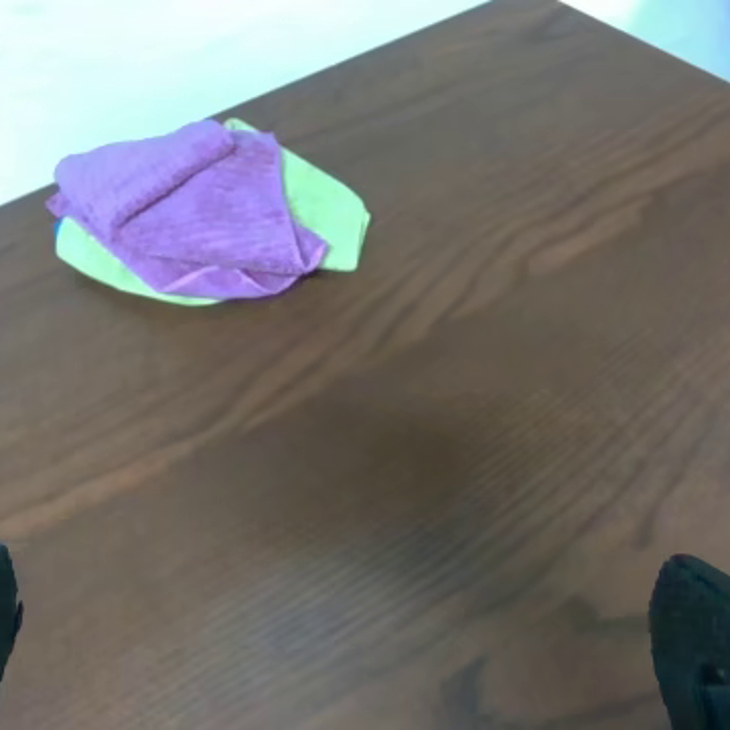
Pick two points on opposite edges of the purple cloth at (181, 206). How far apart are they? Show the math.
Physical size ~ 12.2 cm
Edge pixels: (164, 137), (204, 296)
Apparent size = sqrt((204 - 164)**2 + (296 - 137)**2) = 164 px
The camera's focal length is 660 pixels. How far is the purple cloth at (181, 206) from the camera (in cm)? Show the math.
Depth = focal length * physical size / apparent size = 660 * 12.2 / 164 = 49.1 cm
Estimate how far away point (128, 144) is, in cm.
51.0
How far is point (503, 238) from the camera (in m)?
0.480
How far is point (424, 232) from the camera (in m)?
0.497
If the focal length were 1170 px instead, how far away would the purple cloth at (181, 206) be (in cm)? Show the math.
Depth = focal length * physical size / apparent size = 1170 * 12.2 / 164 = 87.0 cm
